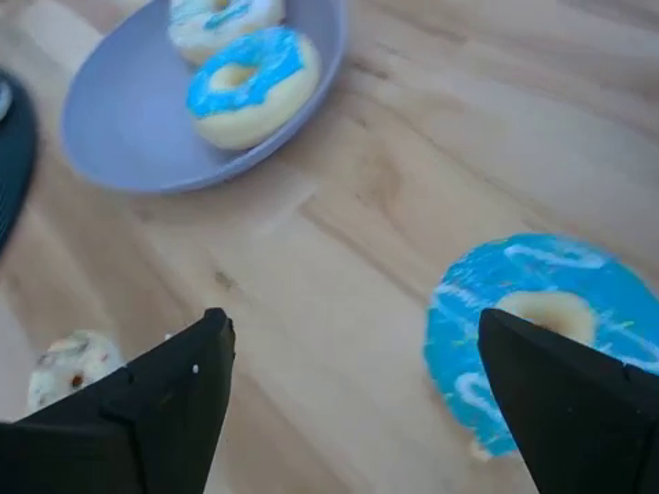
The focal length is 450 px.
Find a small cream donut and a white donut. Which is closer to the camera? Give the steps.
Small cream donut: pixel (254, 83), depth ≈ 23.5 cm
White donut: pixel (81, 358), depth ≈ 21.1 cm
Comparison: 21.1 < 23.5
Answer: white donut
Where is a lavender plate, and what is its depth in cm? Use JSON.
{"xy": [136, 148], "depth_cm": 28.9}
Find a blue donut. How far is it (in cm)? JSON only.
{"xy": [267, 50], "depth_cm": 24.8}
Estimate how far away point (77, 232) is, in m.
0.278
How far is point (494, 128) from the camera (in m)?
0.231
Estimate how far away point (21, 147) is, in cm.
33.2
